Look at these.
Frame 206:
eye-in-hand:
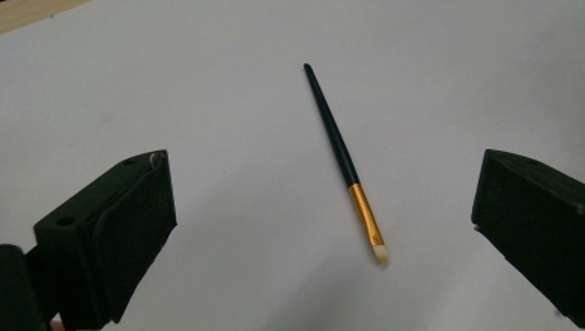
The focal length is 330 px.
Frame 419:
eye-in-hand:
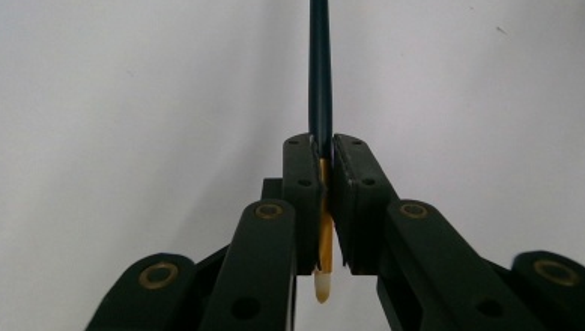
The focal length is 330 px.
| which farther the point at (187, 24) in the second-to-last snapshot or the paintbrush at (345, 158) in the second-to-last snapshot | the point at (187, 24) in the second-to-last snapshot |
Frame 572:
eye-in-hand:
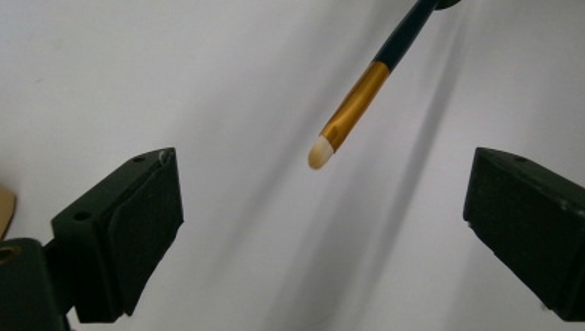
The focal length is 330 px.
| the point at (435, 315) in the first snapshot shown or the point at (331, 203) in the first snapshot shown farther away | the point at (331, 203) in the first snapshot shown |
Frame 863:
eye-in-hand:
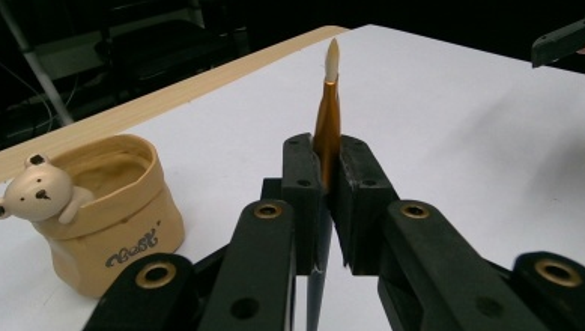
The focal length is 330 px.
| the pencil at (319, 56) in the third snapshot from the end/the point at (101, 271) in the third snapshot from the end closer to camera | the pencil at (319, 56) in the third snapshot from the end |
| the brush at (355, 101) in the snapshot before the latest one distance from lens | 9.5 centimetres |
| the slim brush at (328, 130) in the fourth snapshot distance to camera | 9.9 centimetres |
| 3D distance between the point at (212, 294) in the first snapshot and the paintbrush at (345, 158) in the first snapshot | 10.0 centimetres |
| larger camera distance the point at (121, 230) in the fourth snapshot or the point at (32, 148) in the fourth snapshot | the point at (32, 148) in the fourth snapshot |
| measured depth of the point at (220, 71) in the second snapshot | 15.9 centimetres |
